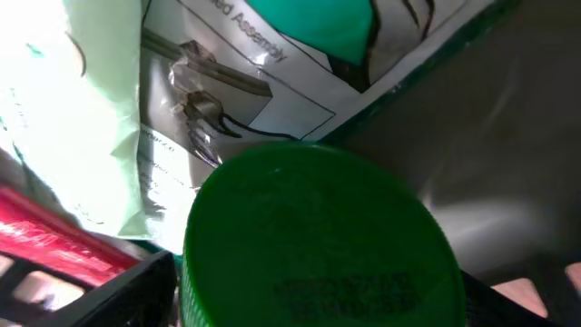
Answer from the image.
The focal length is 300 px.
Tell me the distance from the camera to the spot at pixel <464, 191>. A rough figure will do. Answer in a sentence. The distance from the camera to the spot at pixel <464, 191> is 0.10 m.
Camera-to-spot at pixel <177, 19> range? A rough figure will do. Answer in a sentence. The spot at pixel <177, 19> has a depth from the camera of 0.06 m.
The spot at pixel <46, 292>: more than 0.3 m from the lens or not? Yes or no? no
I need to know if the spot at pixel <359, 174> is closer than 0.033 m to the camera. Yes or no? no
